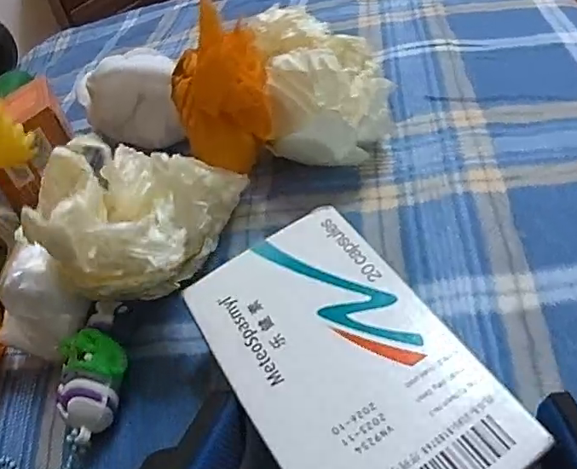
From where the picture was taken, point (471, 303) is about 5.6 inches away.
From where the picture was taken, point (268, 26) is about 7.4 inches away.
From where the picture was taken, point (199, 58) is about 7.0 inches away.
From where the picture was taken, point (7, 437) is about 6.2 inches away.
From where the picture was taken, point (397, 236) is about 6.6 inches away.
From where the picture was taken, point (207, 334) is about 5.0 inches away.
